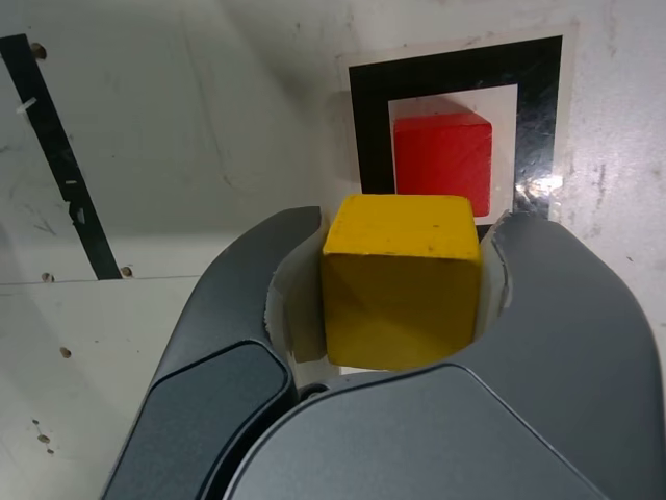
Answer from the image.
What's the depth of the point at (x=67, y=413) in this frame (cm)? Tell me briefly. -> Depth: 34.6 centimeters.
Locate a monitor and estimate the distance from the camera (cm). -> This photo doesn't show any monitor.
Check whether the distance from the camera to the point at (x=513, y=147) exceeds 35 centimeters. Answer yes or no. -> No.
which is nearer, the strip located at (x=57, y=156) or the point at (x=597, y=105)
Tell me briefly. -> The point at (x=597, y=105).
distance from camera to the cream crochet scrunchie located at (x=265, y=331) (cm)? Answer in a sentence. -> I can't answer that: there isn't a cream crochet scrunchie in the photo.
Any red cube in view? Answer yes or no. -> Yes.
